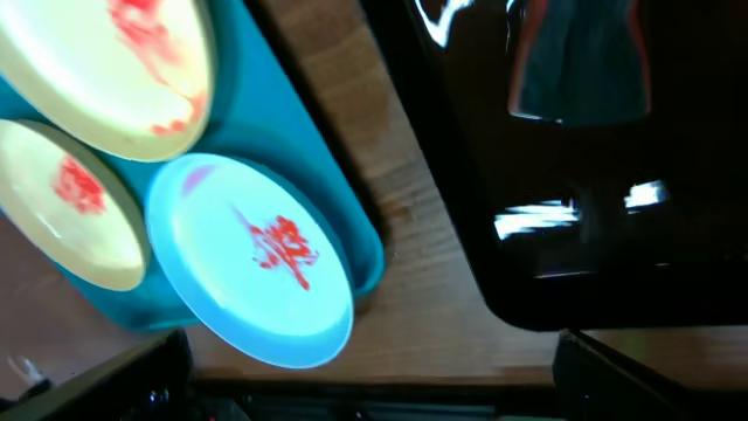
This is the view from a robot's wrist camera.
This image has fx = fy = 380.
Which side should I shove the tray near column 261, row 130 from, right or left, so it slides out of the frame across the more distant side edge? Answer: left
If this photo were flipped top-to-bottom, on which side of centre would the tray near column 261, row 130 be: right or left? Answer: left
